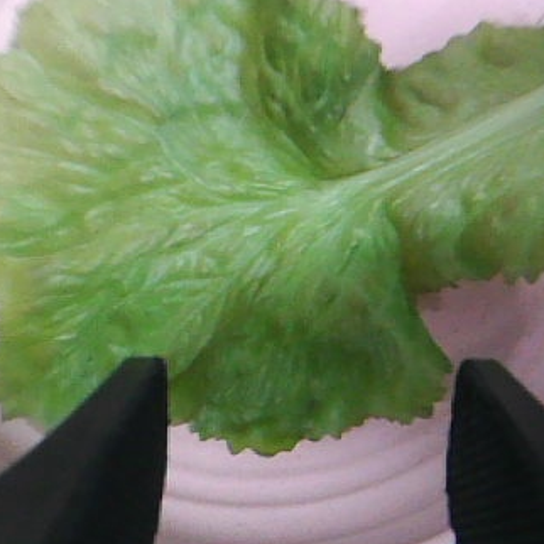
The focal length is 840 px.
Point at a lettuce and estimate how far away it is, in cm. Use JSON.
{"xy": [210, 188], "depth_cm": 18.7}
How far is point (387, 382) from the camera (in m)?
0.185
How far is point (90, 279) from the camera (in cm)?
19.0
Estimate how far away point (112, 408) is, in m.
0.098
